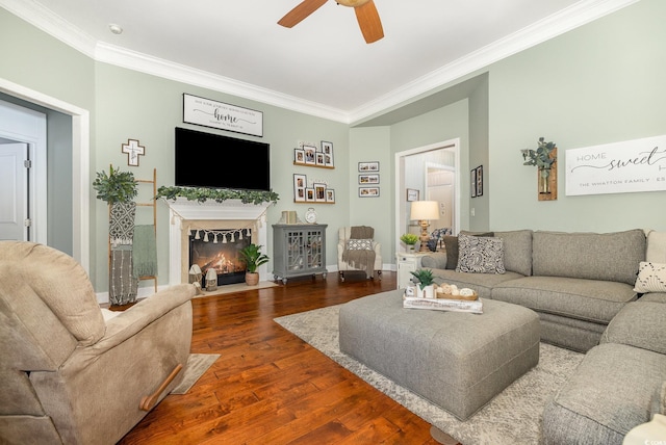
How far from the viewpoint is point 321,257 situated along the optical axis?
17.0 feet

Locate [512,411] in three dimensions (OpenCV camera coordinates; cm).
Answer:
(92, 96, 156)

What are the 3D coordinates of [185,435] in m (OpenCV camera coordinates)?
(-0.69, 1.00, 1.43)

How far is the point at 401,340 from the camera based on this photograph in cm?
175

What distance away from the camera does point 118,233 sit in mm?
3588

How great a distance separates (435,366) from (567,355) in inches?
52.1

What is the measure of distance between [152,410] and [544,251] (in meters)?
3.36

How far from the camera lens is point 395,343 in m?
1.78

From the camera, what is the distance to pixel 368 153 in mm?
6055

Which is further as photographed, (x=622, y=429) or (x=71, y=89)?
(x=71, y=89)

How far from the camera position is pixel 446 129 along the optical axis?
4.96m

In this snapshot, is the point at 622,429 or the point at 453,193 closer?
the point at 622,429

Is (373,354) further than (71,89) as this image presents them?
No

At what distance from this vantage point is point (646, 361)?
3.91 ft

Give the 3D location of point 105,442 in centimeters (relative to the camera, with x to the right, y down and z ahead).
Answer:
(-89, 87, 120)

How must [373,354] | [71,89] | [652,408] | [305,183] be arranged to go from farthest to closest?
[305,183] → [71,89] → [373,354] → [652,408]

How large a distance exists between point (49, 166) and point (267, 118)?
3049mm

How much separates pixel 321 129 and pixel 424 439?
5138mm

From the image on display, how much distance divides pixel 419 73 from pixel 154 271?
14.7 feet

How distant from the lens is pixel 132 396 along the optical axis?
135 cm

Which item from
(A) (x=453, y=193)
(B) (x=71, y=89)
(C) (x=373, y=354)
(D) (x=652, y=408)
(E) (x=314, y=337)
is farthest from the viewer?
(A) (x=453, y=193)

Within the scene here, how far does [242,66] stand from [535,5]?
11.2 feet

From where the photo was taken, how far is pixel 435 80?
4391 millimetres
